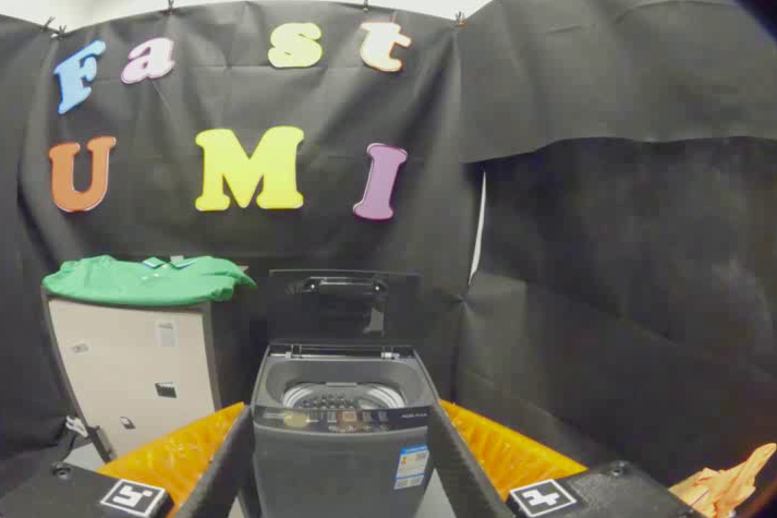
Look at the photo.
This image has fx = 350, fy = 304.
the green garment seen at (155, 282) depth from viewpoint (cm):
54.2
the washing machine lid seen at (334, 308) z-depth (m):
0.818
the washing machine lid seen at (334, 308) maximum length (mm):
345
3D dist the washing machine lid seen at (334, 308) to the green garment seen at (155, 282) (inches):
16.3
